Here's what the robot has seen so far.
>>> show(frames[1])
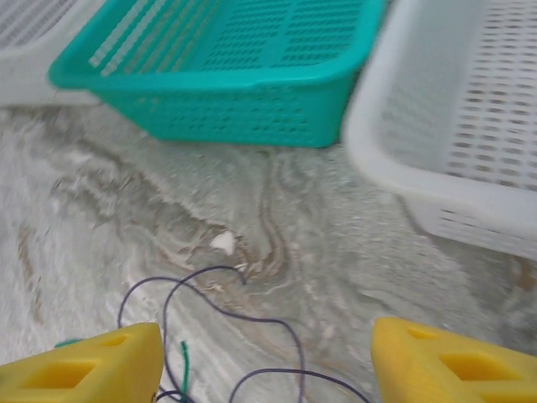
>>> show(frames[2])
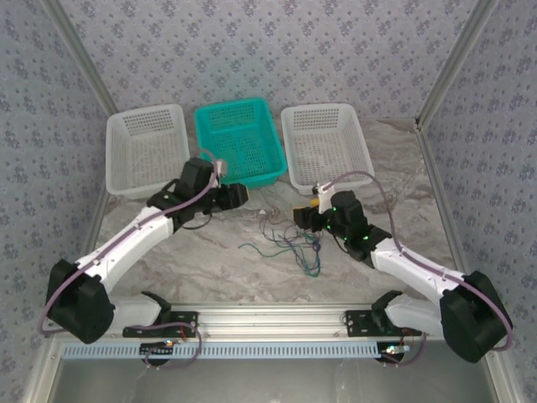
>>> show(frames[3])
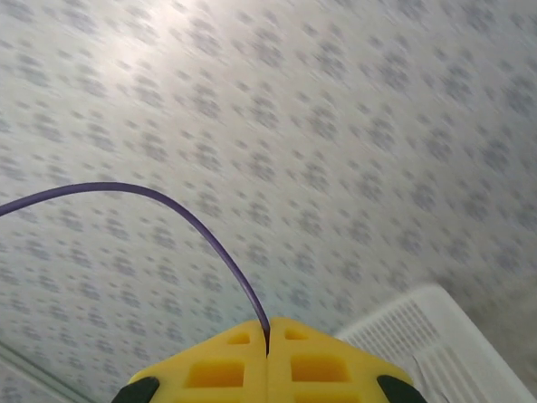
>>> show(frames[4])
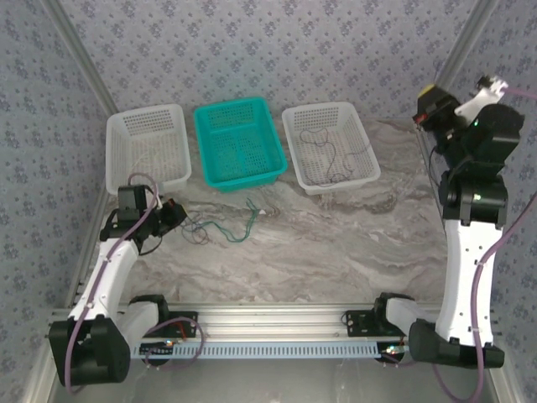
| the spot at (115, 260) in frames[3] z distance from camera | 676 millimeters |
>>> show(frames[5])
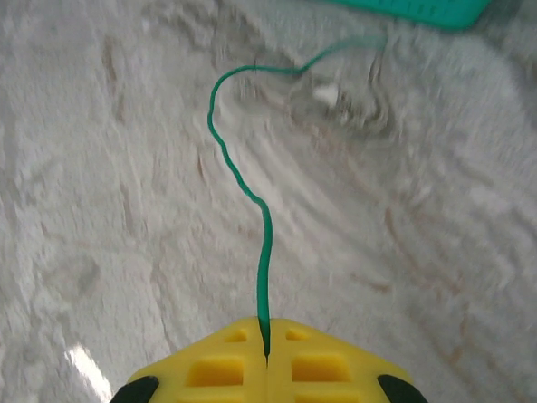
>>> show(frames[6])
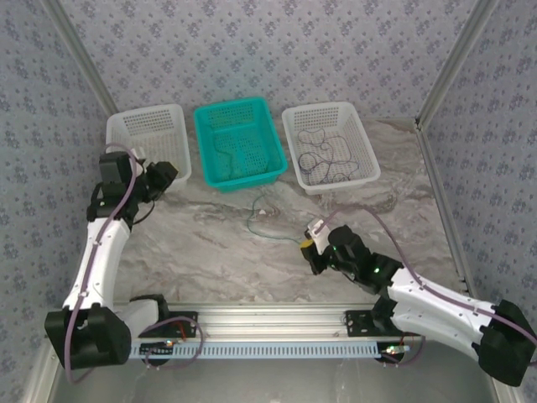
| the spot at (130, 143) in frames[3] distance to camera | 556 millimeters |
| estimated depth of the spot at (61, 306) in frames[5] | 213 millimeters |
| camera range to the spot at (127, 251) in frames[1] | 298 millimeters |
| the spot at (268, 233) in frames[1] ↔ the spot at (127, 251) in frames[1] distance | 124 millimeters |
